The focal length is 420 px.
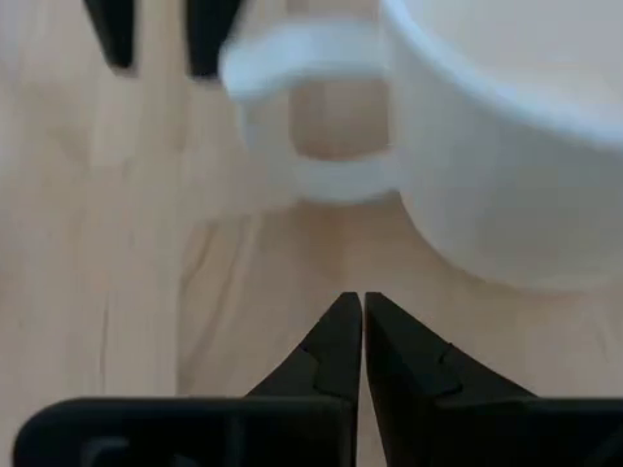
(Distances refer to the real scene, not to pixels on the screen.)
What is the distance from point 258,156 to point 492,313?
104 millimetres

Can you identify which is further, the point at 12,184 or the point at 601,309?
the point at 12,184

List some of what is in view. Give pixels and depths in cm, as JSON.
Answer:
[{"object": "handle", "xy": [303, 130], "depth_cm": 16.9}]

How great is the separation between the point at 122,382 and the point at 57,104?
5.49 inches

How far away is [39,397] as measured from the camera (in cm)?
15.3

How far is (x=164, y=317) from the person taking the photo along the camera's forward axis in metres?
0.154

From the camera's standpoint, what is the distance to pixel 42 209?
0.184m

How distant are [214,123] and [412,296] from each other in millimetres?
109

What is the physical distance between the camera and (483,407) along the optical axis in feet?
0.146

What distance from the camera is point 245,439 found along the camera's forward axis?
0.118ft

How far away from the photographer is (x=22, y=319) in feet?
0.547

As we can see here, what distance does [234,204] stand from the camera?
16.4cm

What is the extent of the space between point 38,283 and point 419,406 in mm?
166

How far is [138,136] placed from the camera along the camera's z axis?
0.187 metres

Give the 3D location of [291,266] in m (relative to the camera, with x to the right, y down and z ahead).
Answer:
(-0.007, 0.012, 0.150)

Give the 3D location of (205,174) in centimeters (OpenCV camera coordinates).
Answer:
(-4.3, -2.4, 17.2)

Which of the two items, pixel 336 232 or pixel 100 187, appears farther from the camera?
pixel 100 187

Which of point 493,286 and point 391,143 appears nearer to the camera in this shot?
point 493,286
